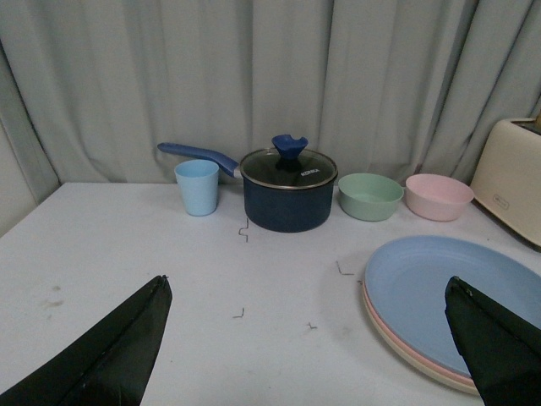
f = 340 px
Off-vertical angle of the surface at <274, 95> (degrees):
8
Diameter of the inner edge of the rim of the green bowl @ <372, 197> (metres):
0.11
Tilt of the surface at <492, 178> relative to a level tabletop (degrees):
88
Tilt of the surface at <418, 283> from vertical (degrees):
85
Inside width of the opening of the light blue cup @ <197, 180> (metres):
0.07
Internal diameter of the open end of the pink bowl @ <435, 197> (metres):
0.11
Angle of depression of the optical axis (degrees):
29
